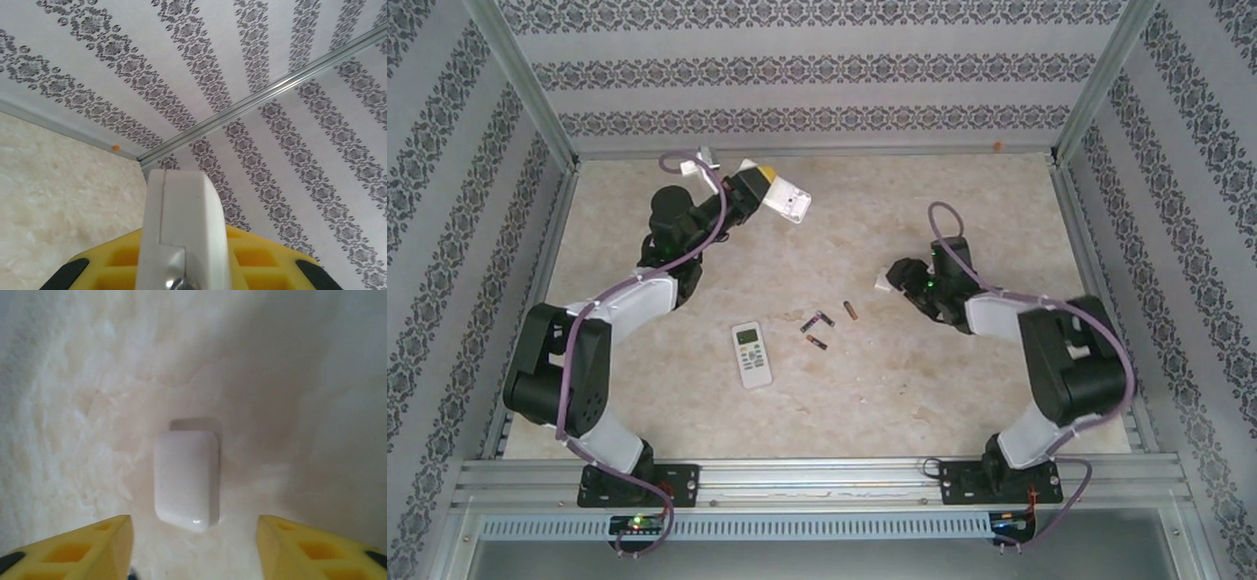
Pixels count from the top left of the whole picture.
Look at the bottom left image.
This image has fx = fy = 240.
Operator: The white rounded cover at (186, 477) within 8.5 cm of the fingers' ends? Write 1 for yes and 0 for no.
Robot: 1
